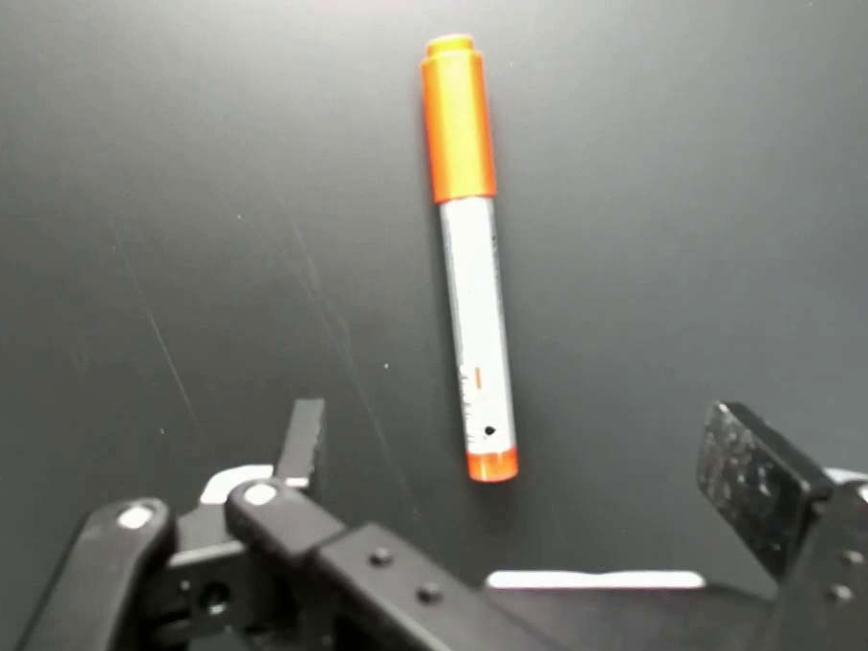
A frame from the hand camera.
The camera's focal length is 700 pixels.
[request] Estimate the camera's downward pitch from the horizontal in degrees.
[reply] 85
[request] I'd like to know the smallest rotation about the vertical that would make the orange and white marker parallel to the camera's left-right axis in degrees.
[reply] 84
